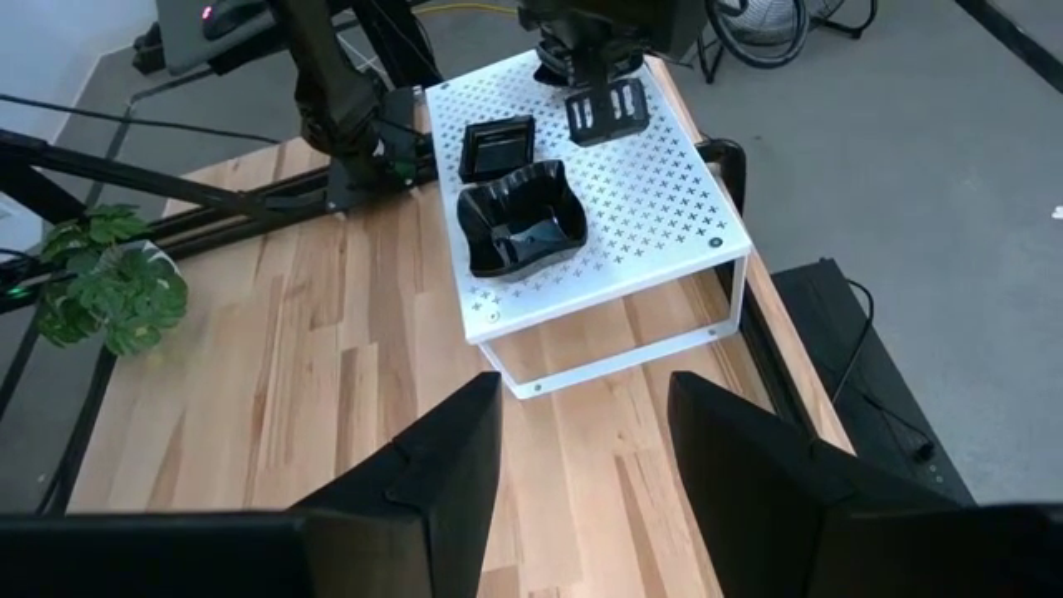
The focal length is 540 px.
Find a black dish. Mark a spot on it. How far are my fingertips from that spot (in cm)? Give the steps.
Where the fingertips would meet: at (594, 390), depth ≈ 10.9 cm
Black dish: at (522, 218), depth ≈ 43.1 cm
Ahead = object depth − fingertip depth = 43.1 − 10.9 = 32.2 cm
Right of the fingertips ≈ -2.7 cm
Down from the fingertips ≈ -8.2 cm
Straight-line distance = √(ahead² + right² + down²) = √(32.2² + (-2.7)² + (-8.2)²) = 33.3 cm
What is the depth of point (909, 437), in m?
0.723
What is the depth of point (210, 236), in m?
0.740
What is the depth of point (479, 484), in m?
0.082
